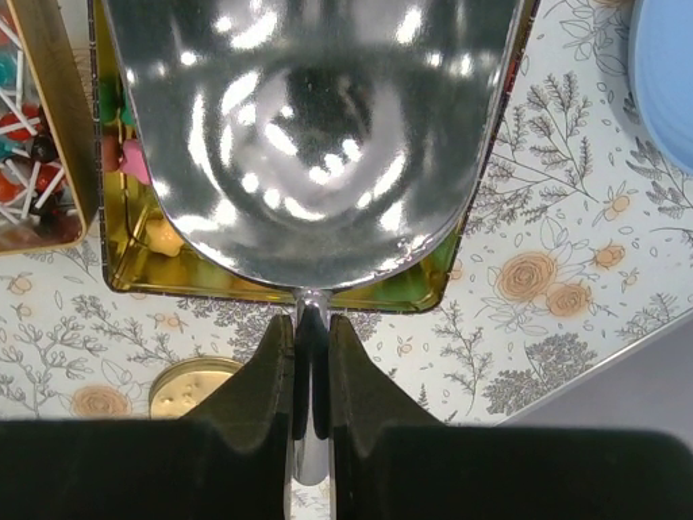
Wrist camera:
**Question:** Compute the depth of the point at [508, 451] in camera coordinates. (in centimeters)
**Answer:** ~3.4 centimeters

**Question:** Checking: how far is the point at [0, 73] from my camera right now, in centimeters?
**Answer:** ~23.2 centimeters

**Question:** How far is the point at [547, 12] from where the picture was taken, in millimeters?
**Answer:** ~264 millimeters

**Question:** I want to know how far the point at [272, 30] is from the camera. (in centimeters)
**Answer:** ~9.5 centimeters

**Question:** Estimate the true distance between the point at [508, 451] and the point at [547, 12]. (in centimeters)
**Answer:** ~28.1 centimeters

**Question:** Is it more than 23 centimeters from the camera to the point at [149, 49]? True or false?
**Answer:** false

